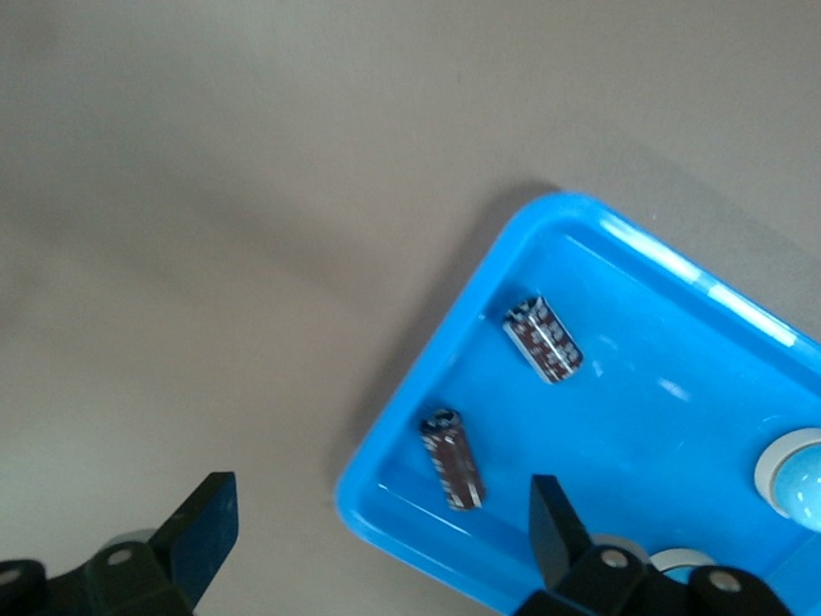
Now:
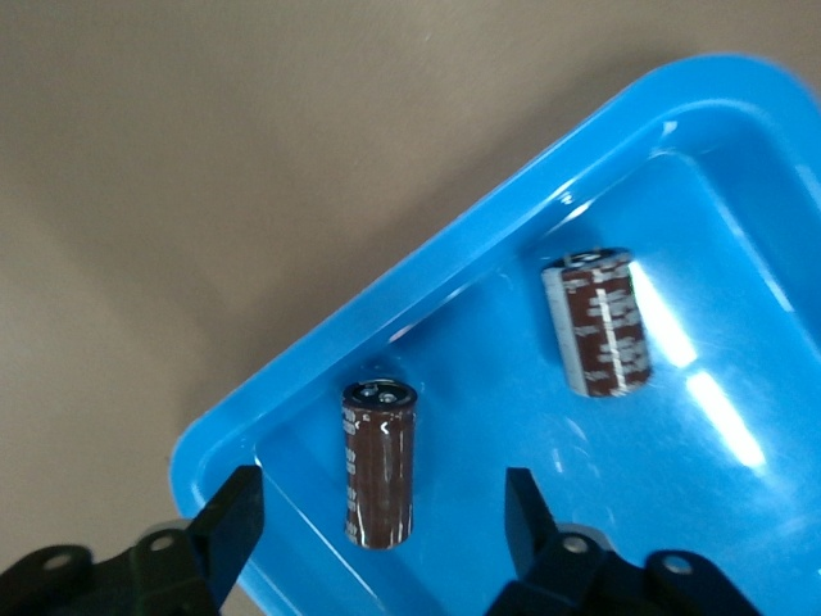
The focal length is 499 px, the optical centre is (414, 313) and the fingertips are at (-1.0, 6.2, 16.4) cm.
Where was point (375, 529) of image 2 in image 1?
[465, 498]
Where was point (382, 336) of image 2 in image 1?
[429, 391]
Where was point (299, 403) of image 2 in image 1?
[394, 444]
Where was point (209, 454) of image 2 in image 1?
[356, 491]
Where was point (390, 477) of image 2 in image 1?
[463, 466]
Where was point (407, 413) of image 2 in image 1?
[458, 427]
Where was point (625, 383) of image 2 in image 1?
[570, 368]
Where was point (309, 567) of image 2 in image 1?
[433, 534]
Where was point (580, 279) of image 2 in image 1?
[522, 325]
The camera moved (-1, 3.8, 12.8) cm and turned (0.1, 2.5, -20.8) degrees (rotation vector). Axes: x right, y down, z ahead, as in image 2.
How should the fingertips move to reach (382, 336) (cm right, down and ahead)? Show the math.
Match in image 1: (429, 391)
Lens distortion: small
Corrected for the turn = (429, 391) rotated by (-0.1, -2.5, 20.8) degrees = (379, 388)
Shift in y = 388 - 336 = 52 px
Pixels from centre = 388 - 313 = 75 px
Depth = (focal length · move down - pixels from centre · move ahead) / shift = (499 · 3.8 - 75 · 12.8) / 52 = (1896.2 - 960) / 52 = 936.2 / 52 = 18.0 cm
Right of the camera = (x - centre x) · depth / focal length = (382 - 414) · 18.0 / 499 = -1.2 cm
Down from the camera = (y - centre y) · depth / focal length = (336 - 313) · 18.0 / 499 = 0.8 cm
Offset = (right, down, depth) - fingertips = (-1.2, 0.8, 18.0) - (-1.0, 6.2, 16.4) = (-0.2, -5.4, 1.6) cm
Between the fingers? no
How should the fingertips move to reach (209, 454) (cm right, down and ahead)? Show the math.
Match in image 1: (356, 491)
Lens distortion: small
Corrected for the turn = (356, 491) rotated by (-0.1, -2.5, 20.8) degrees = (274, 457)
Shift in x = 274 - 209 = 65 px
Pixels from centre = 274 - 414 = -140 px
Depth = (focal length · move right - pixels from centre · move ahead) / shift = (499 · (-1) - (-140) · 12.8) / 65 = (-499 - (-1792)) / 65 = 1293 / 65 = 19.9 cm
Right of the camera = (x - centre x) · depth / focal length = (209 - 414) · 19.9 / 499 = -8.2 cm
Down from the camera = (y - centre y) · depth / focal length = (454 - 313) · 19.9 / 499 = 5.6 cm
Offset = (right, down, depth) - fingertips = (-8.2, 5.6, 19.9) - (-1.0, 6.2, 16.4) = (-7.2, -0.6, 3.5) cm
Between the fingers? no
